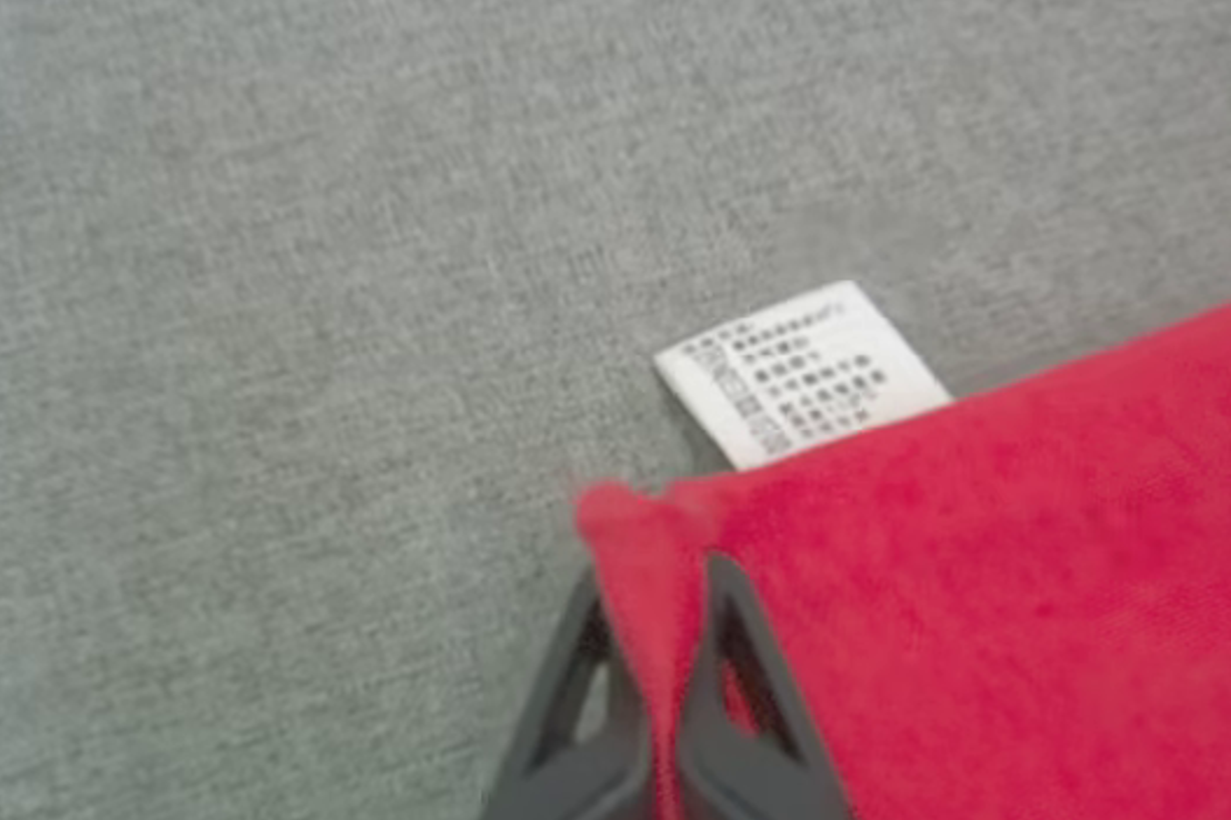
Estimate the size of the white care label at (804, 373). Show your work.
Actual span: about 2.7 cm
Edges: (689, 415), (902, 339)
Span in the image = sqrt((902 - 689)^2 + (415 - 339)^2) = 226 px
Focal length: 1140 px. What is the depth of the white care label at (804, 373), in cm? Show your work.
Distance from the camera = focal length * actual span / span in the image = 1140 * 2.7 / 226 = 13.6 cm
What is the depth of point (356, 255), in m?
0.138
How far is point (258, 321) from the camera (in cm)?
13.5
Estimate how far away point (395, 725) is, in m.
0.118
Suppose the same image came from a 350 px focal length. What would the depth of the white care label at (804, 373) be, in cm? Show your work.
Distance from the camera = focal length * actual span / span in the image = 350 * 2.7 / 226 = 4.2 cm
